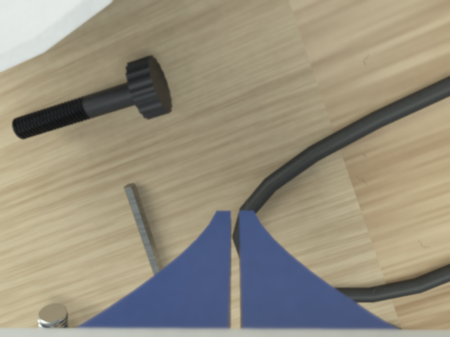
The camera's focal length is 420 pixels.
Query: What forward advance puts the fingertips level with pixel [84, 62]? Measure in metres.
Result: 0.029 metres.
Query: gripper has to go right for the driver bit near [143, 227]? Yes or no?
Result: No.
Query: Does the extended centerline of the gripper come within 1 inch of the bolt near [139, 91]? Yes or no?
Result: No.
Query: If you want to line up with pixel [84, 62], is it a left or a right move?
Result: Left.
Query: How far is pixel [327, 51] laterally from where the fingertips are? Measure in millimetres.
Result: Right 30 millimetres.
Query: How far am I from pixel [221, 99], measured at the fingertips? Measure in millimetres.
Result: 45 millimetres.
